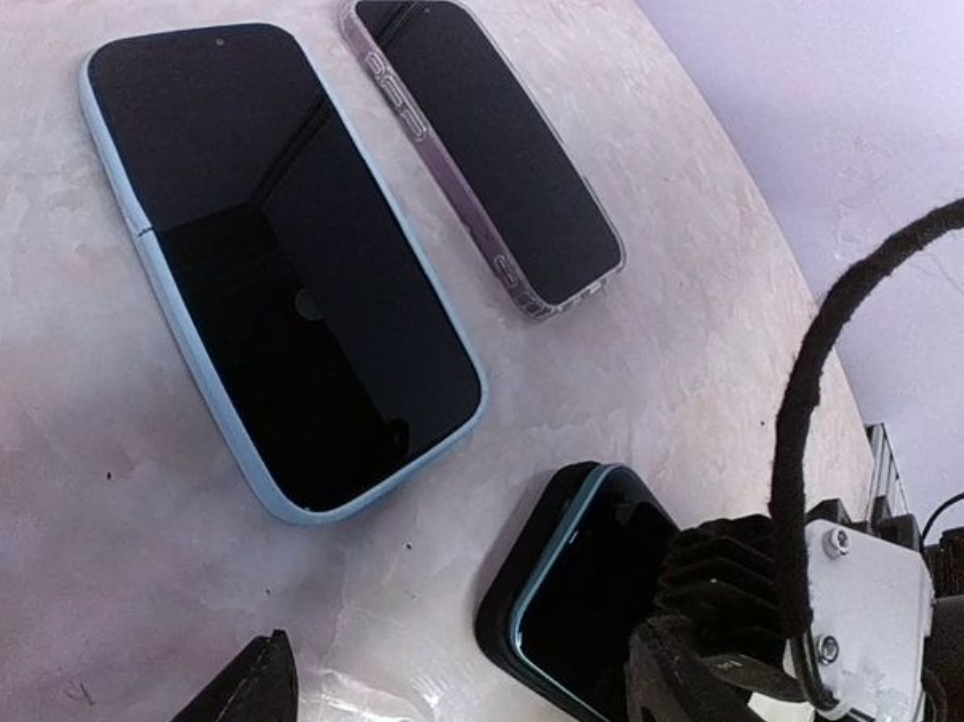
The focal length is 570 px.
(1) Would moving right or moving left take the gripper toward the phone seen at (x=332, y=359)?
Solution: left
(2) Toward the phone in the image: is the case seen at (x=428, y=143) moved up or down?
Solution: down
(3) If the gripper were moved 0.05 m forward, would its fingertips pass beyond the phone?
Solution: no
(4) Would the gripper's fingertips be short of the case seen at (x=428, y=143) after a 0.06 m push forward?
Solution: yes
